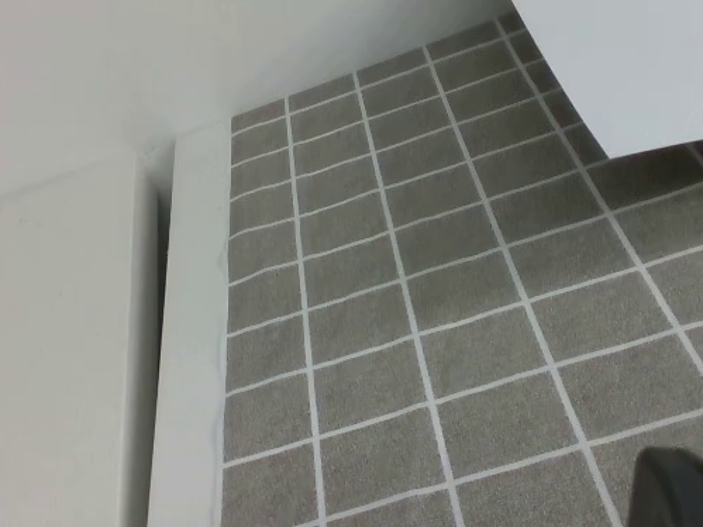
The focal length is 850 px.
From the camera, how far is pixel column 59, row 220 in cm? Format: JSON Answer: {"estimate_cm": 55.8}
Based on this photo, what's the distance between pixel column 59, row 220 and pixel column 24, row 317 in cm? Format: JSON Answer: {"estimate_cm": 9.4}
the camera and pixel column 181, row 434 less than 20 centimetres apart? Format: JSON Answer: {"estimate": false}
